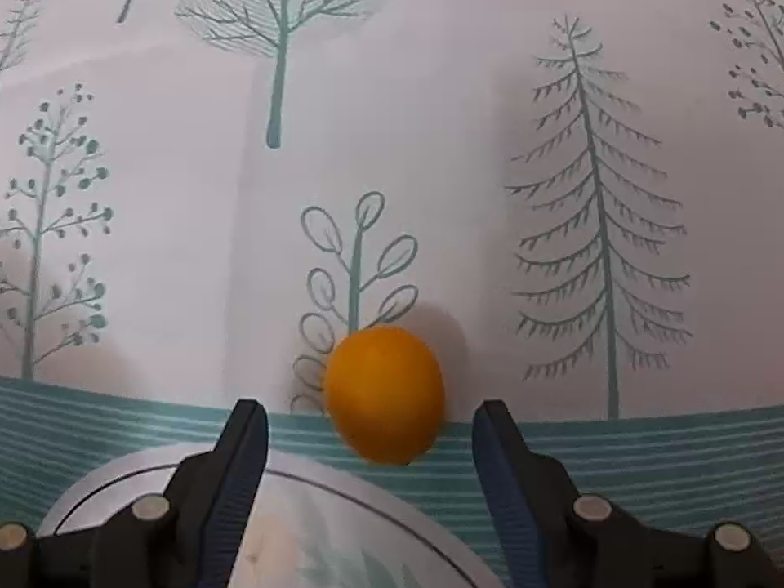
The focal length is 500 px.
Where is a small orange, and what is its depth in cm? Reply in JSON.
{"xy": [385, 392], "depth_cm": 11.8}
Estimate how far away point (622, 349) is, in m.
0.139
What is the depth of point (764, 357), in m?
0.132
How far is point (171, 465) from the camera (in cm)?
14.6
